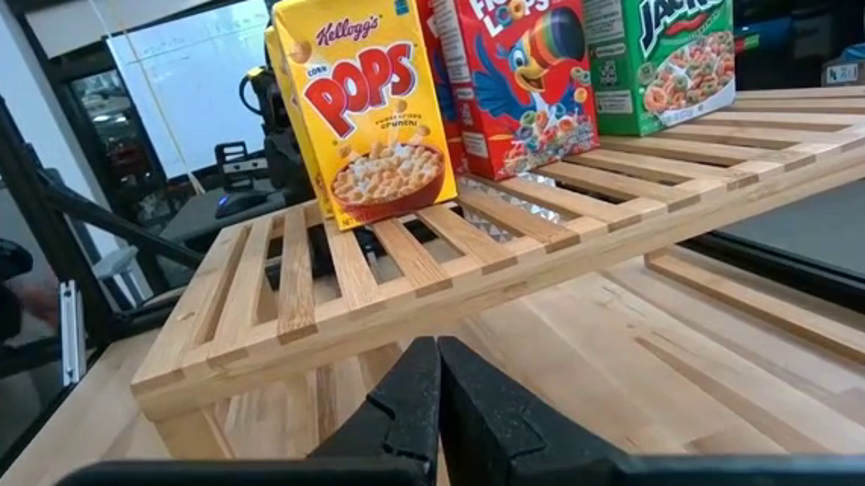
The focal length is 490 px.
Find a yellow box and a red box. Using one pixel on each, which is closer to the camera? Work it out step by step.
Yellow box: at (352, 44), depth ≈ 25.3 cm
Red box: at (514, 38), depth ≈ 27.8 cm
Compare the depths: 25.3 < 27.8
Answer: yellow box
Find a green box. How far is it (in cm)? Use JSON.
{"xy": [659, 38], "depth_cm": 29.0}
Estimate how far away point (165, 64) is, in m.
2.653
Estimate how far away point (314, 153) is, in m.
0.270
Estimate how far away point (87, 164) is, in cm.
278.4
